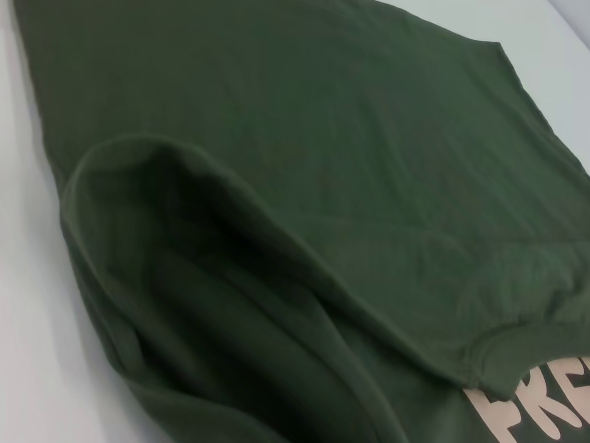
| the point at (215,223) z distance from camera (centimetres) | 27 |
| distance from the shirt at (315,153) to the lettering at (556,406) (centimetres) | 19 |
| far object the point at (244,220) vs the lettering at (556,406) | lettering at (556,406) |
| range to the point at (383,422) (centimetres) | 24 |
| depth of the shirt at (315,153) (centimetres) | 35 |
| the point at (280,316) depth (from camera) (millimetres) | 251 |
